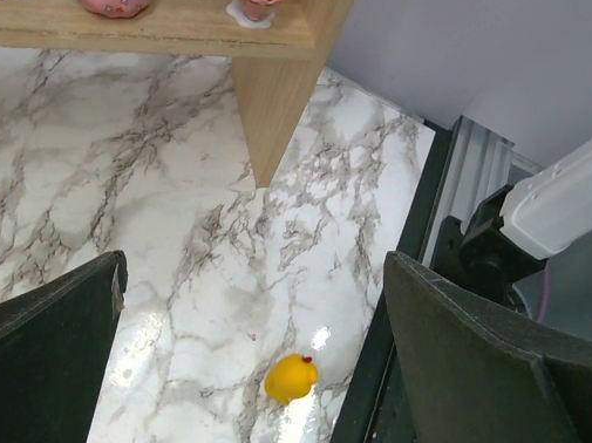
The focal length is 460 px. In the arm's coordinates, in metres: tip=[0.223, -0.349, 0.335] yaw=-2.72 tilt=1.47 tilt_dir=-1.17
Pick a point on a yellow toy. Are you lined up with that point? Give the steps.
Yellow toy: at (291, 377)
Going straight down, the gripper lands at: (178, 421)
Offset right in the image ~ 0.090 m
Offset up in the image ~ 0.032 m
Image right, in the arm's axes = (cos(yaw), sin(yaw)) = (cos(-2.72), sin(-2.72)) = (-0.912, -0.409)
Image up, in the arm's axes = (-sin(yaw), cos(yaw)) = (0.409, -0.912)
Move = offset right * image right + offset up * image up = 0.090 * (-0.912, -0.409) + 0.032 * (0.409, -0.912) = (-0.069, -0.066) m
Goal = tip + move = (0.223, -0.349) + (-0.069, -0.066) = (0.154, -0.415) m
Distance to move = sqrt((-0.069)**2 + (-0.066)**2) = 0.095 m
Lined up (within 0.02 m)? 0.095 >= 0.02, so no
